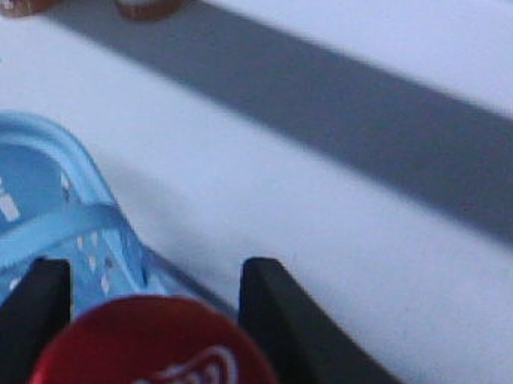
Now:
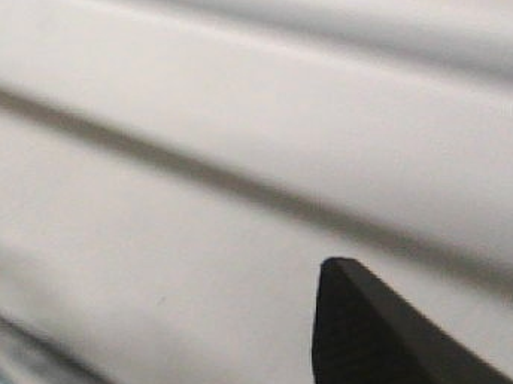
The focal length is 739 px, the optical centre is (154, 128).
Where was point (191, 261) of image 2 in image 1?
[314, 232]
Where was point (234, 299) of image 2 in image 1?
[353, 273]
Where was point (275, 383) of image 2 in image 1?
[385, 353]
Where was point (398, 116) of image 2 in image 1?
out of view
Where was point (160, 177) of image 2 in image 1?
[291, 152]
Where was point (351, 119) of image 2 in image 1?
out of view
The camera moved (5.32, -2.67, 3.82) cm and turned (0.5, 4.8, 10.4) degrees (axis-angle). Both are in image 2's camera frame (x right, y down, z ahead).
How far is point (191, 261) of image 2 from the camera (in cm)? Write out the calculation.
Same point in image 1: (314, 232)
Lens distortion: small
Corrected for the turn = (314, 232) rotated by (-0.5, -4.8, -10.4) degrees = (267, 212)
Shift in x = 267 - 191 = 76 px
Pixels from centre = 267 - 154 = 113 px
Depth = (focal length × move right - pixels from centre × move ahead) / shift = (739 × 5.32 - 113 × 3.82) / 76 = (3931.48 - 431.66) / 76 = 3499.82 / 76 = 46.1 cm
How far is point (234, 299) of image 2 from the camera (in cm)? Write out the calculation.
Same point in image 1: (353, 273)
Lens distortion: small
Corrected for the turn = (353, 273) rotated by (-0.5, -4.8, -10.4) degrees = (311, 245)
Shift in x = 311 - 234 = 77 px
Pixels from centre = 311 - 154 = 157 px
Depth = (focal length × move right - pixels from centre × move ahead) / shift = (739 × 5.32 - 157 × 3.82) / 77 = (3931.48 - 599.74) / 77 = 3331.74 / 77 = 43.3 cm
